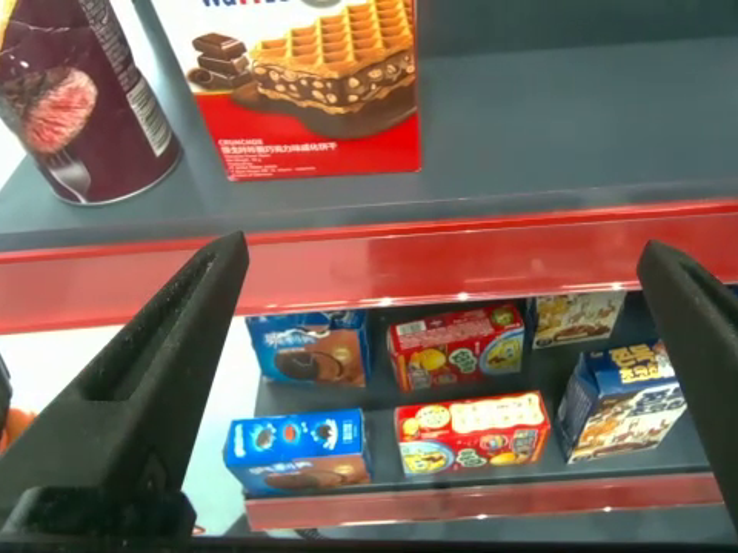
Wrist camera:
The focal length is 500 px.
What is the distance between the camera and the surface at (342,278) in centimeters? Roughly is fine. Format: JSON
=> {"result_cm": 24}
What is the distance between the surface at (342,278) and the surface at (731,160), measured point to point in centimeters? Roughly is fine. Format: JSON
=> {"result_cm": 19}
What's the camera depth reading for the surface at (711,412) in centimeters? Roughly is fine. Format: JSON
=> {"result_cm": 9}
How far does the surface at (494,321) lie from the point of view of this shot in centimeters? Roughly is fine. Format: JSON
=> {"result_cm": 53}
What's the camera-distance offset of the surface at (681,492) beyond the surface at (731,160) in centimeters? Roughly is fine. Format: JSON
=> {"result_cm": 29}
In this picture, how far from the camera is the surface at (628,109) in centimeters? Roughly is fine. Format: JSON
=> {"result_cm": 26}
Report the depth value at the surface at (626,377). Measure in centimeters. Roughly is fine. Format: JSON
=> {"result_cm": 42}
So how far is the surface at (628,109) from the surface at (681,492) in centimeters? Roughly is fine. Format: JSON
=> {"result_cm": 45}
